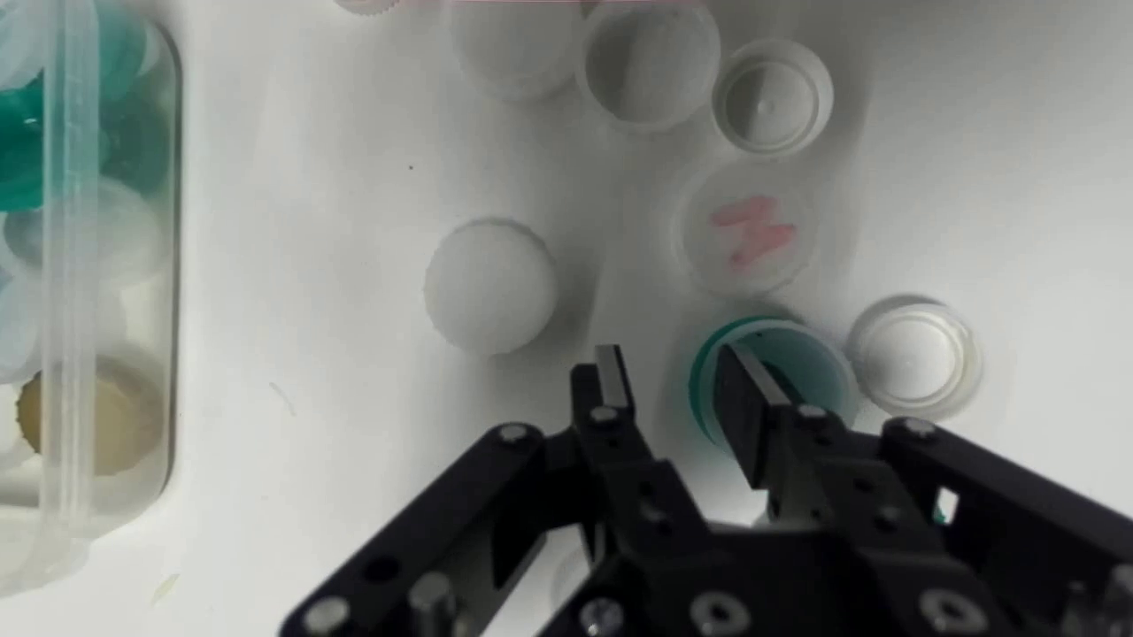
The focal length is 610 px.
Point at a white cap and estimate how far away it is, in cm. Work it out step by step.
Position in the image: (773, 95)
Opposite edges: (751, 152), (796, 43)
Size in pixels = √((796 − 751)² + (152 − 43)²) = 118 px
Actual size ≈ 3.3 cm
Depth = focal length × actual size / size in pixels = 610 × 3.3 / 118 = 17.1 cm
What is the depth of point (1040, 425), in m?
0.169
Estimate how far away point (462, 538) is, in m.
0.094
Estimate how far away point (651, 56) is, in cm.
17.6
